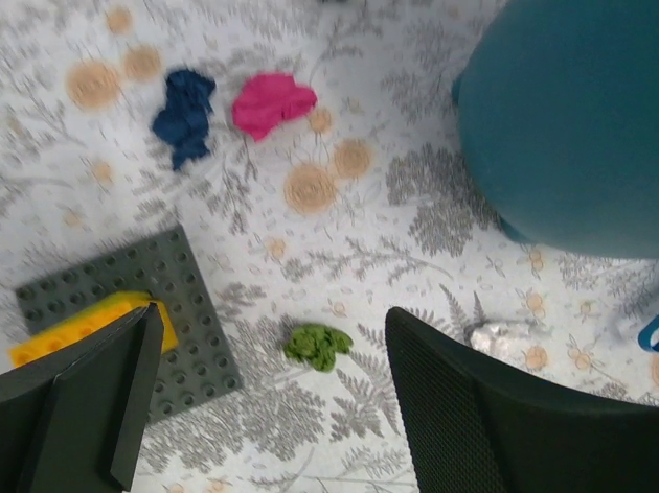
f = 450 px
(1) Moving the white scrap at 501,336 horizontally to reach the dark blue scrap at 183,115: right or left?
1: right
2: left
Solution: 2
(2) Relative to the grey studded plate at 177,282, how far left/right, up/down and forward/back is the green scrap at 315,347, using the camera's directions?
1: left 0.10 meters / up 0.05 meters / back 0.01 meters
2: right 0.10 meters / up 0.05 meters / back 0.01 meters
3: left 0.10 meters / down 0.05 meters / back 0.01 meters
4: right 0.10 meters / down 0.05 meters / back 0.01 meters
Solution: 4
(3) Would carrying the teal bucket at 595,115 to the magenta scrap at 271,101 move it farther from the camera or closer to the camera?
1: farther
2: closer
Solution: 1
